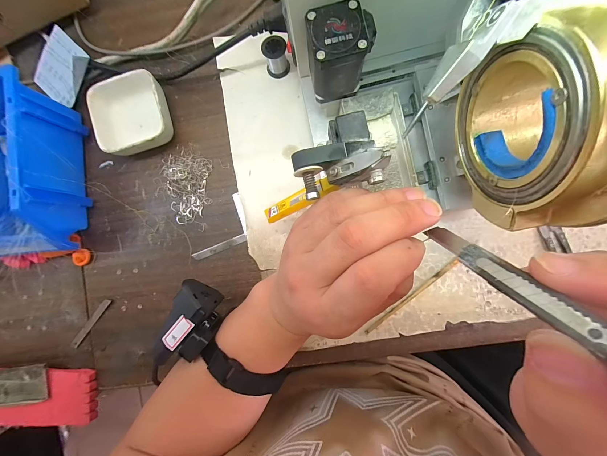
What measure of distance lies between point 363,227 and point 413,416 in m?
0.266

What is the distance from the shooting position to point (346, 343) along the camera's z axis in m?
0.287

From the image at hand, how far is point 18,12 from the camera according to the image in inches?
11.64

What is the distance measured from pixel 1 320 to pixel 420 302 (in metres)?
0.527

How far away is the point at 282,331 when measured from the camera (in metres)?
0.207

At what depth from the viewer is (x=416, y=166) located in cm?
27.5

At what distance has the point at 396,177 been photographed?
0.268 metres

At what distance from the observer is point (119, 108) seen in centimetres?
30.9

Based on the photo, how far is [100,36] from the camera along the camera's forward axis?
331 mm

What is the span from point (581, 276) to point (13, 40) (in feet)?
1.890

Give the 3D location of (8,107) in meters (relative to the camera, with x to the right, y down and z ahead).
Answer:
(-0.285, -0.116, 0.246)

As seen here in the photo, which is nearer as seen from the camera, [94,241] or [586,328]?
[586,328]

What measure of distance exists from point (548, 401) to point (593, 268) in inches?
1.97

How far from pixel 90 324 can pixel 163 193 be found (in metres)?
0.187

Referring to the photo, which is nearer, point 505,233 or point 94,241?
point 505,233

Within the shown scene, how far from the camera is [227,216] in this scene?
1.002ft

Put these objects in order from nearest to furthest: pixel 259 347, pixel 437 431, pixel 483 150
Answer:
pixel 483 150 < pixel 259 347 < pixel 437 431

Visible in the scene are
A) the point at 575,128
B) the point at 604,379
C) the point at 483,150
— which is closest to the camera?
the point at 604,379

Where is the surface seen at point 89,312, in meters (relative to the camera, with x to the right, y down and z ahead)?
(-0.266, 0.104, 0.317)

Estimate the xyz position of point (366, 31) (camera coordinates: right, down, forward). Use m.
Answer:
(0.046, -0.144, 0.187)

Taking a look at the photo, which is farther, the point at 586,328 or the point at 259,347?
the point at 259,347

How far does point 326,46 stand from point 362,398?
0.347 m

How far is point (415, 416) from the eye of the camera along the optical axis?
27.3 centimetres
